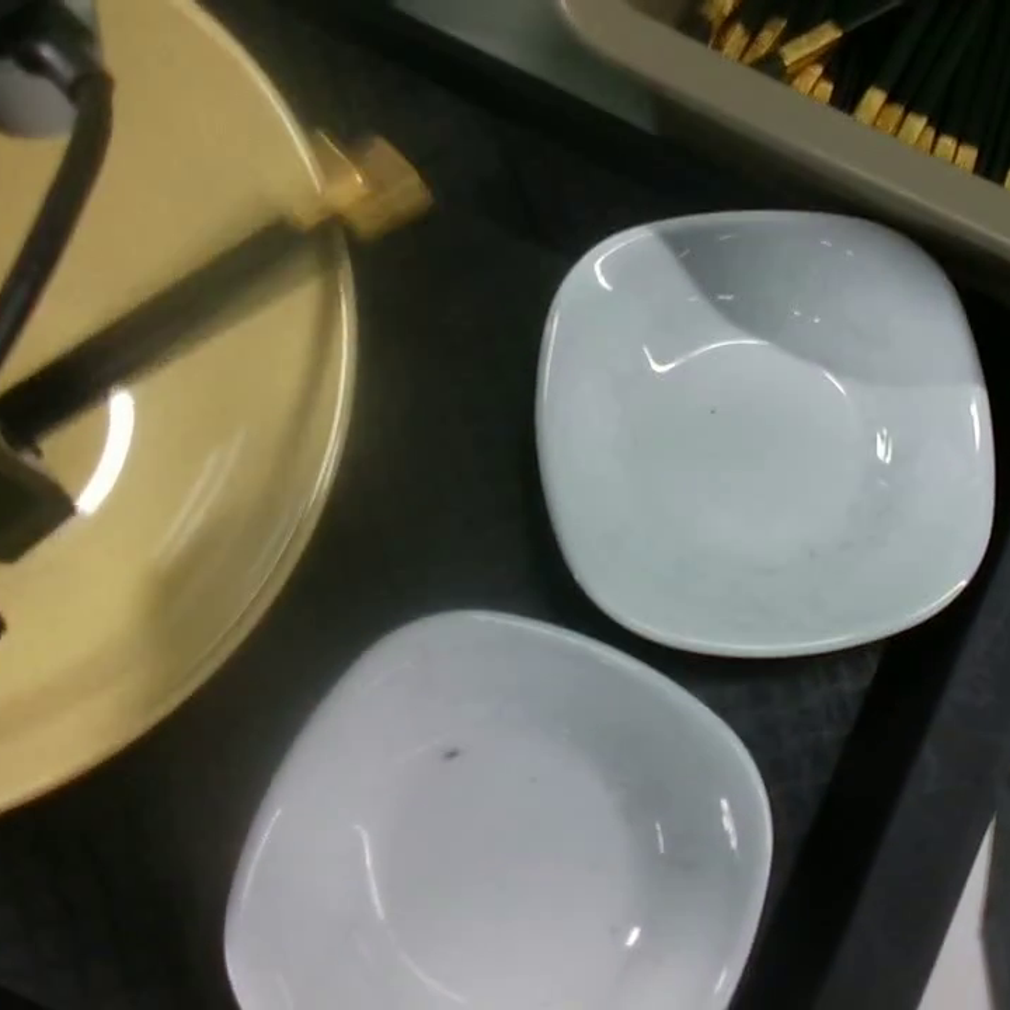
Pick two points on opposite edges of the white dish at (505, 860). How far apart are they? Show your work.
Actual size ≈ 12.8 cm
Edges: (261, 811), (769, 811)
Size in the image = 769 - 261 = 508 px
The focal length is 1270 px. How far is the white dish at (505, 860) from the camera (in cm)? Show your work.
Depth = focal length × actual size / size in the image = 1270 × 12.8 / 508 = 32.0 cm
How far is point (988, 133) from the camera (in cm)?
38.6
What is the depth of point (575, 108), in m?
0.38
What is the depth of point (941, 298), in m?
0.35
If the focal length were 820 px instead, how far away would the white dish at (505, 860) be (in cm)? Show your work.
Depth = focal length × actual size / size in the image = 820 × 12.8 / 508 = 20.7 cm
